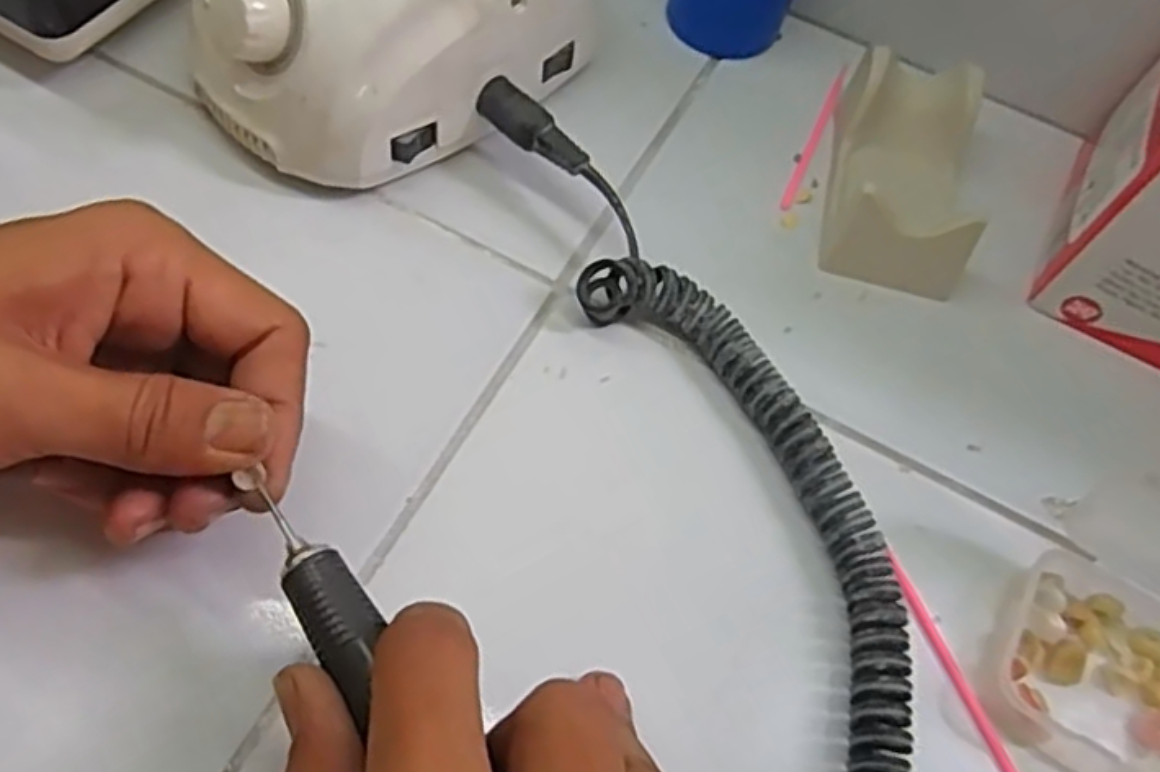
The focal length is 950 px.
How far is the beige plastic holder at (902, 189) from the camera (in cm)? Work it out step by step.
Endpoints: (887, 48), (889, 290)
Real size ~ 9.2 cm
Size in the image = sqrt((889 - 887)**2 + (290 - 48)**2) = 242 px
Distance = focal length * real size / size in the image = 950 * 9.2 / 242 = 36.1 cm
